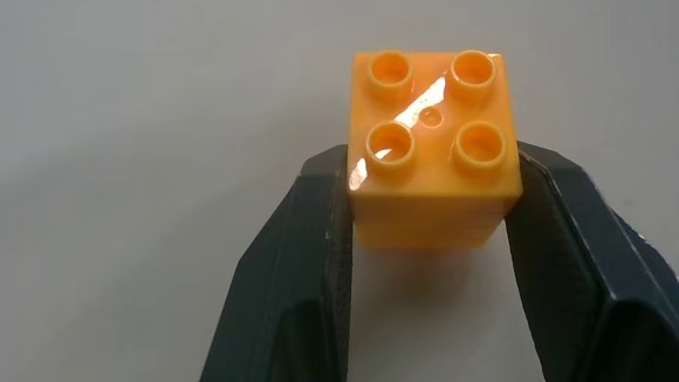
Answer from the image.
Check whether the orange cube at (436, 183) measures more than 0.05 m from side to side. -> no
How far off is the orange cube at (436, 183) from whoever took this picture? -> 0.080 m
